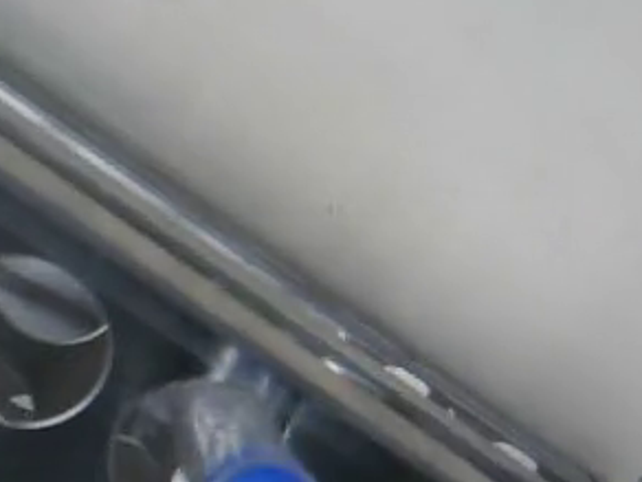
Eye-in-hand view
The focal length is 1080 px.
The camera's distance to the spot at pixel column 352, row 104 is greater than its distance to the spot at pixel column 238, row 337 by 0.085 m.
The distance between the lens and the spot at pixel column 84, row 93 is 0.211 m.
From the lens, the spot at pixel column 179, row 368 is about 0.129 m away.
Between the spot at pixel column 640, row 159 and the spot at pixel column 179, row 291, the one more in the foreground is the spot at pixel column 179, row 291.
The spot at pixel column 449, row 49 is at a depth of 0.216 m.
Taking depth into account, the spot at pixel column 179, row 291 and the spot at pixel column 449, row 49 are 0.106 m apart.
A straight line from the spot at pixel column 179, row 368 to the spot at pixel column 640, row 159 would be 0.128 m long.
